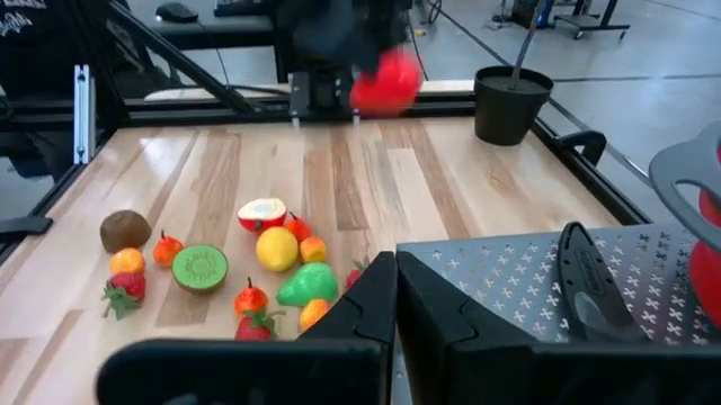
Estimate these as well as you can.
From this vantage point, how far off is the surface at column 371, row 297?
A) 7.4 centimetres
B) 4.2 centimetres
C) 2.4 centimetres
A) 7.4 centimetres
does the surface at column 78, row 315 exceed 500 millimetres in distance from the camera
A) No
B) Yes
A) No
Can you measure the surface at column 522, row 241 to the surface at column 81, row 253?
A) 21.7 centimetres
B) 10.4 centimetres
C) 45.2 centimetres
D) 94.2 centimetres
C) 45.2 centimetres
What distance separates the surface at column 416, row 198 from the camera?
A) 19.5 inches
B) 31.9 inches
A) 19.5 inches
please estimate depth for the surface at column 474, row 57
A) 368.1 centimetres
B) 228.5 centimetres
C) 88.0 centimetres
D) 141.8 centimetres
A) 368.1 centimetres
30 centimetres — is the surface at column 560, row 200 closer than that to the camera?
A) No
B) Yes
A) No
